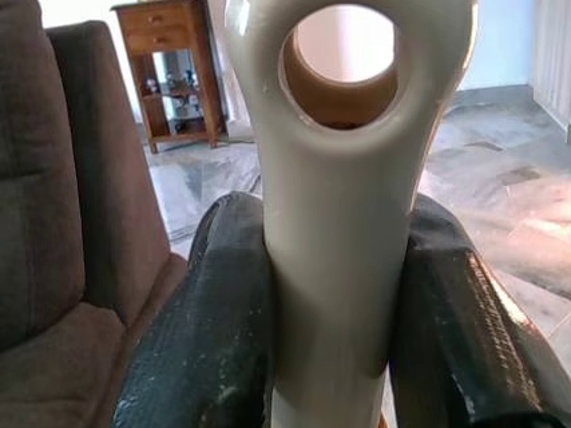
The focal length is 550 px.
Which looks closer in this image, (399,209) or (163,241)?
(399,209)

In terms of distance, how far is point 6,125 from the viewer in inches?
23.99

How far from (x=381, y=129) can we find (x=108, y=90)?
80.2 cm

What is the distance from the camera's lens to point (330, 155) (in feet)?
0.212

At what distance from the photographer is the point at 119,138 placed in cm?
81.3

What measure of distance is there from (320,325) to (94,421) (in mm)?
630

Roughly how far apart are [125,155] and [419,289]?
0.798m

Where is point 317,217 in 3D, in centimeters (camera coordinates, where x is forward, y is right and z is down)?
(6.9, 0.4, 0.0)

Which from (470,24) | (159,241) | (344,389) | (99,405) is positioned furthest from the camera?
(159,241)

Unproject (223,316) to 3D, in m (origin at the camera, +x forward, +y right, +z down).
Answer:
(0.062, -0.007, 0.011)

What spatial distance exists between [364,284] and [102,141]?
766 mm

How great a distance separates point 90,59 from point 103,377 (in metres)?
0.436

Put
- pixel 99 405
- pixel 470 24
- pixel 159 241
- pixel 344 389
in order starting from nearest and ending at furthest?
1. pixel 470 24
2. pixel 344 389
3. pixel 99 405
4. pixel 159 241

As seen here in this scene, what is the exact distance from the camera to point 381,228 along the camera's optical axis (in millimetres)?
69

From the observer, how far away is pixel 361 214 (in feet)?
0.221

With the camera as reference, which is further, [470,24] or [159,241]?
[159,241]

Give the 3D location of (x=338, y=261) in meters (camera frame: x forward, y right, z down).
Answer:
(0.072, 0.007, 0.006)

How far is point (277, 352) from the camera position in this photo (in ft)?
0.278

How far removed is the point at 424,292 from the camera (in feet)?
0.233

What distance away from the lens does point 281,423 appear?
0.308ft

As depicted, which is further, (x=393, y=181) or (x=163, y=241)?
(x=163, y=241)

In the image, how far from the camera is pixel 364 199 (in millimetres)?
66
